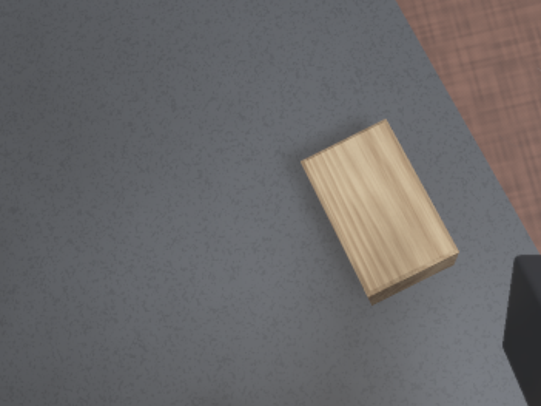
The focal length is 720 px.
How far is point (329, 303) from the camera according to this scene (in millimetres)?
246

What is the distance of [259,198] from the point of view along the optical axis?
0.259 m

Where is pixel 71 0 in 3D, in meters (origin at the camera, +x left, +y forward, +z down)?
(0.081, 0.293, -0.082)

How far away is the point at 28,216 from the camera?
0.274 meters

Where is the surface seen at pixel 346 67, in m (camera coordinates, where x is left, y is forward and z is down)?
(-0.028, 0.265, -0.051)

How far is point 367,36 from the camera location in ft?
0.872

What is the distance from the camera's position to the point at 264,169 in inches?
10.28

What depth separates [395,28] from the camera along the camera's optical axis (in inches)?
10.41

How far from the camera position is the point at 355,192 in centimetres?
22.3

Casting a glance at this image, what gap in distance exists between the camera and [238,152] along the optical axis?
265 mm
